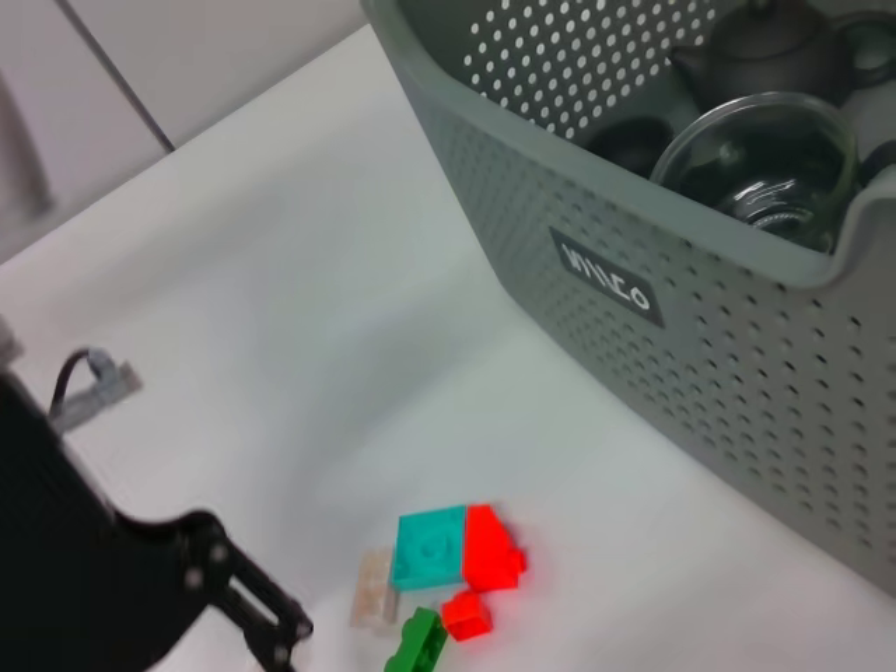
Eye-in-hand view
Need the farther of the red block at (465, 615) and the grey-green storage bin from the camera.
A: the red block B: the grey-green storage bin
A
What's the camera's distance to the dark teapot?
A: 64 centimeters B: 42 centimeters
B
